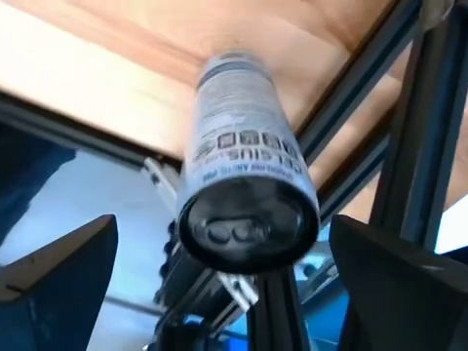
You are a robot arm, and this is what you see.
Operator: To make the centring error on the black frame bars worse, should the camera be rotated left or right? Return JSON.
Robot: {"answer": "left"}
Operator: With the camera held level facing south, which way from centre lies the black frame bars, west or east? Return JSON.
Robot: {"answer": "west"}
